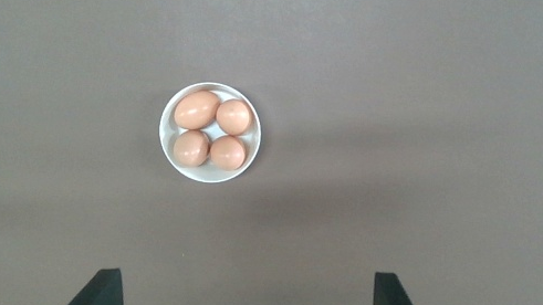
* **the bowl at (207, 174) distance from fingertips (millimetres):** 358
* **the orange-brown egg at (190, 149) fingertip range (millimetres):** 351
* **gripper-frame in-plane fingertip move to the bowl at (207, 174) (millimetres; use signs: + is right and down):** -73, 38
